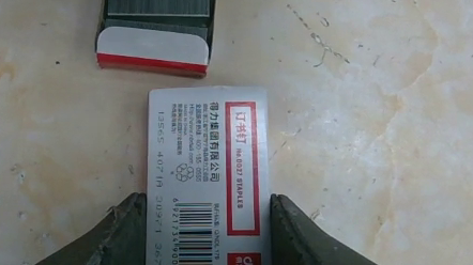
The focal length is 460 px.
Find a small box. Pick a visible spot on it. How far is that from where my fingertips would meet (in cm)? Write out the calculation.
Where the fingertips would meet: at (207, 207), depth ≈ 14.9 cm
Small box: at (208, 173), depth ≈ 14.6 cm
Ahead = object depth - fingertip depth = 14.6 - 14.9 = -0.3 cm
Right of the fingertips ≈ 0.0 cm
Down from the fingertips ≈ -1.1 cm
Distance = √(ahead² + right² + down²) = √((-0.3)² + 0.0² + (-1.1)²) = 1.1 cm
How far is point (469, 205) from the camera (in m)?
0.160
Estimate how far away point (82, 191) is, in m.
0.155
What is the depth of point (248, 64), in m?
0.170
